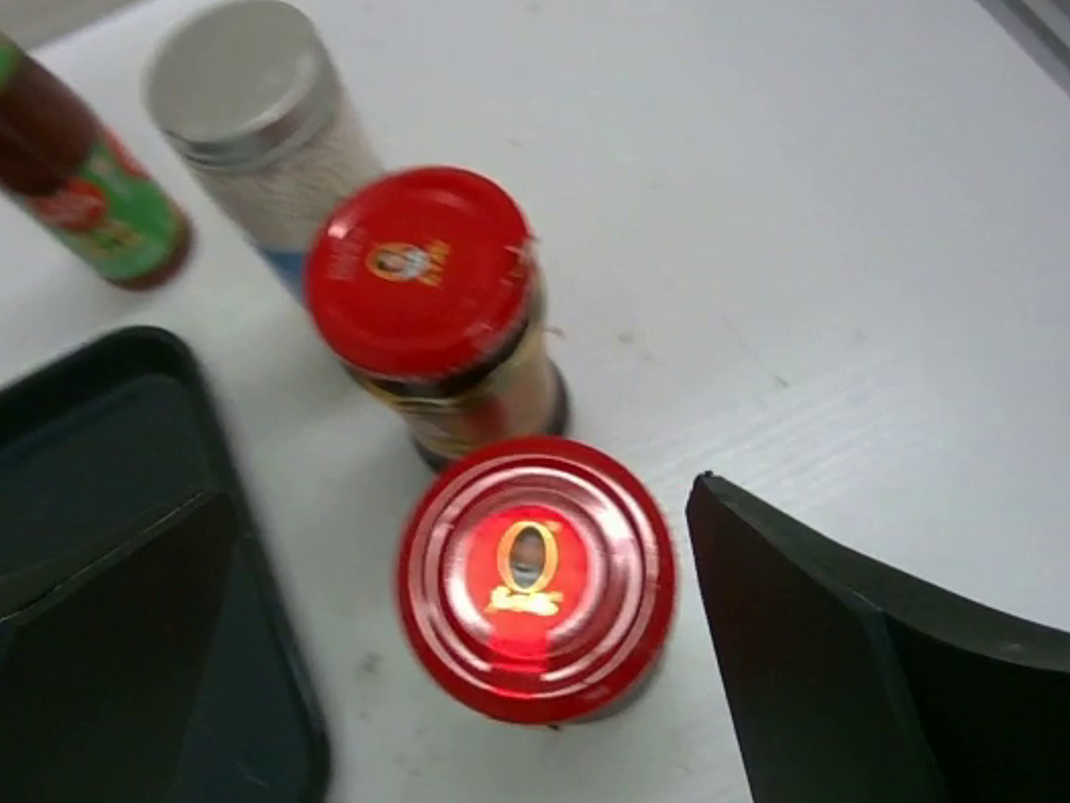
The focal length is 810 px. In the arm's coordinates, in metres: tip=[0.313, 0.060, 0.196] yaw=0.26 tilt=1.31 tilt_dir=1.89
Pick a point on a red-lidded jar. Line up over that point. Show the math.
Red-lidded jar: at (537, 559)
Spot straight below the gripper: (503, 556)
Offset right in the image ≈ 0.008 m
Offset up in the image ≈ -0.001 m
Image right, in the arm's axes = (cos(yaw), sin(yaw)) = (cos(0.26), sin(0.26)) = (0.966, 0.257)
Image up, in the arm's axes = (-sin(yaw), cos(yaw)) = (-0.257, 0.966)
Move = offset right × image right + offset up × image up = 0.008 × (0.966, 0.257) + (-0.001) × (-0.257, 0.966) = (0.008, 0.001) m
New position = tip + move = (0.313, 0.060) + (0.008, 0.001) = (0.321, 0.061) m
Distance to move = √(0.008² + 0.001²) = 0.008 m
Already lined up (within 0.02 m)? 0.008 < 0.02, so yes
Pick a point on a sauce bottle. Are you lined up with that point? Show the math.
Sauce bottle: at (17, 121)
Spot straight below the gripper: (503, 556)
Offset right in the image ≈ -0.187 m
Offset up in the image ≈ 0.182 m
Image right, in the arm's axes = (cos(yaw), sin(yaw)) = (cos(0.26), sin(0.26)) = (0.966, 0.257)
Image up, in the arm's axes = (-sin(yaw), cos(yaw)) = (-0.257, 0.966)
Move = offset right × image right + offset up × image up = -0.187 × (0.966, 0.257) + 0.182 × (-0.257, 0.966) = (-0.227, 0.128) m
New position = tip + move = (0.313, 0.060) + (-0.227, 0.128) = (0.086, 0.188) m
Distance to move = √((-0.227)² + 0.128²) = 0.261 m
Lined up (within 0.02 m)? 0.261 ≥ 0.02, so no
